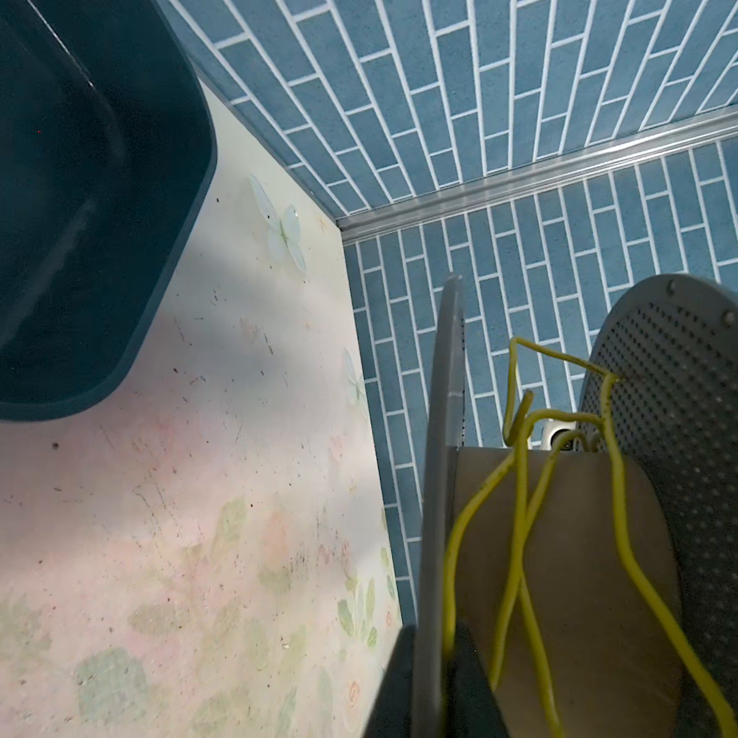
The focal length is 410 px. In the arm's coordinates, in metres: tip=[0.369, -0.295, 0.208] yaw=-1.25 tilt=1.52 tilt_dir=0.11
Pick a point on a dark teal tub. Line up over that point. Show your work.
Dark teal tub: at (16, 191)
Spot straight below the gripper: (426, 643)
Error right in the picture ≈ -0.094 m
Error up in the picture ≈ 0.185 m
Picture right, in the arm's axes = (cos(yaw), sin(yaw)) = (cos(-1.25), sin(-1.25)) = (0.315, -0.949)
Picture up, in the arm's axes = (-sin(yaw), cos(yaw)) = (0.949, 0.315)
Move = error right · picture right + error up · picture up = -0.094 · (0.315, -0.949) + 0.185 · (0.949, 0.315) = (0.146, 0.147) m
Target = tip + move = (0.369, -0.295) + (0.146, 0.147) = (0.515, -0.148) m
Length of the move = √(0.146² + 0.147²) = 0.207 m
Lined up before the move (within 0.02 m)? 0.207 ≥ 0.02, so no
